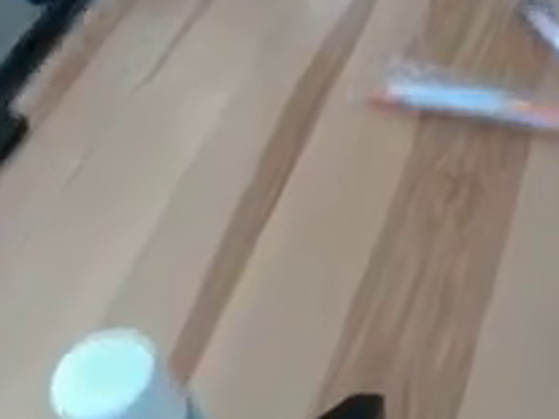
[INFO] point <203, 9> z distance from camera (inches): 17.4
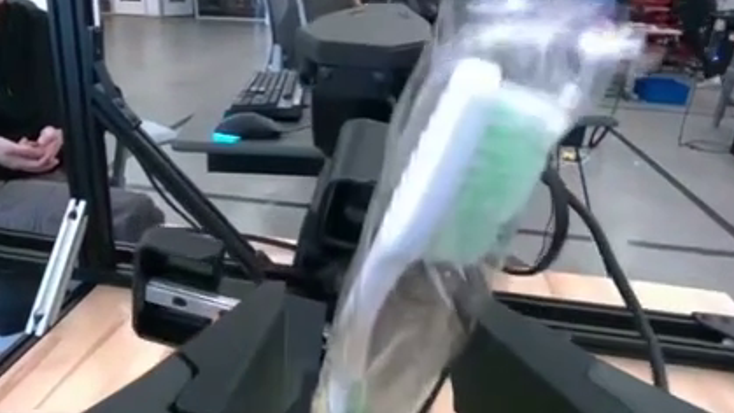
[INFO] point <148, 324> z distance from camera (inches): 9.5
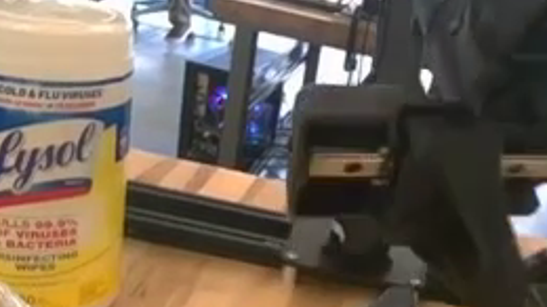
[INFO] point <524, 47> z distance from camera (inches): 8.9
